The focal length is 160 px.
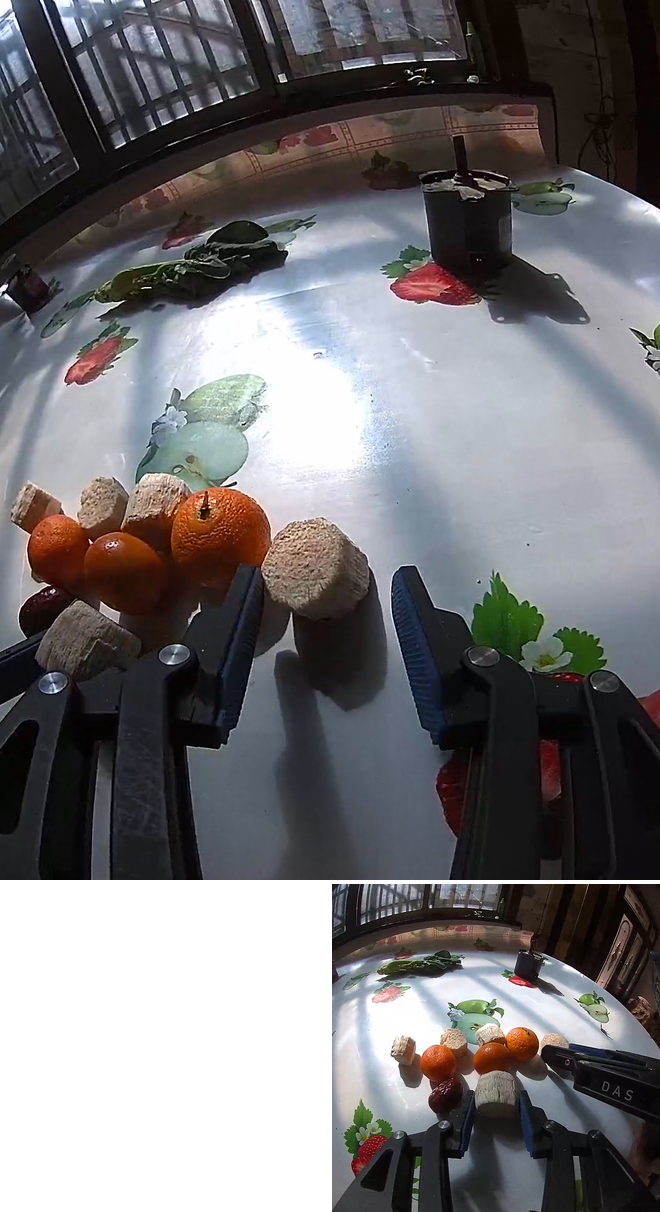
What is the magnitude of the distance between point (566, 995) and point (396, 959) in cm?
47.3

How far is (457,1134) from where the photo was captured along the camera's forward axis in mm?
72

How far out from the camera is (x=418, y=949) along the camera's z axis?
1.236ft

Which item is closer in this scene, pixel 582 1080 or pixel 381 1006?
pixel 582 1080

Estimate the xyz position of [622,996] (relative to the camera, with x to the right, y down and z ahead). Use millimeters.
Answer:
(2798, -1189, 2466)

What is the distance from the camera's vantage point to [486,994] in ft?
0.79

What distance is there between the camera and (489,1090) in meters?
0.10

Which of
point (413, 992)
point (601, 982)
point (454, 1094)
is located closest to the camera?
point (454, 1094)

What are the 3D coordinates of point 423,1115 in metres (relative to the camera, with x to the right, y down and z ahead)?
(-0.059, 0.054, 0.107)

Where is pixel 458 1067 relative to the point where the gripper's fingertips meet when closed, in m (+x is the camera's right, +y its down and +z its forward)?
(-0.037, -0.021, 0.015)

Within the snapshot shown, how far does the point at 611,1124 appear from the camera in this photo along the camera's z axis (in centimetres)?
12.2

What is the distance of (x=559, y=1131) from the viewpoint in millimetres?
68

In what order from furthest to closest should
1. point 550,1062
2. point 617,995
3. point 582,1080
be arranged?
1. point 617,995
2. point 550,1062
3. point 582,1080

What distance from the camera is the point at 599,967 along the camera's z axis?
5.736 ft

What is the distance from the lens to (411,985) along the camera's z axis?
23.2 cm

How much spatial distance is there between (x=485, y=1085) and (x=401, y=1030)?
0.13 metres

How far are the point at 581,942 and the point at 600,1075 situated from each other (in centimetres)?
137.9

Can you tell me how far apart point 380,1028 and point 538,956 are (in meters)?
0.34

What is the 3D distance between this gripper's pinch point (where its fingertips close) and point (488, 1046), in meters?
0.04

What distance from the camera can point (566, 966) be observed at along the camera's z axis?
0.38m

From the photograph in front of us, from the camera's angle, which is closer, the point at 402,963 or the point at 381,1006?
the point at 381,1006

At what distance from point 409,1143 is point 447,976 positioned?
0.928 ft

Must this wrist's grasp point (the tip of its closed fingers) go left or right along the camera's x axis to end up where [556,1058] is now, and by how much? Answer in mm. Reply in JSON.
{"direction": "right", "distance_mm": 53}

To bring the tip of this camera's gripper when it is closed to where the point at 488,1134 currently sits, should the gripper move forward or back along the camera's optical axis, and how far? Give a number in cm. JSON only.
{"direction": "back", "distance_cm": 2.1}

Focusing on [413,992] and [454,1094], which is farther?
[413,992]

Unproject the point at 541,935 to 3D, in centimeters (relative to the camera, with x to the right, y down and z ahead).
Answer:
(40.4, -101.8, 108.1)

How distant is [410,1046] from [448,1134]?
0.09m
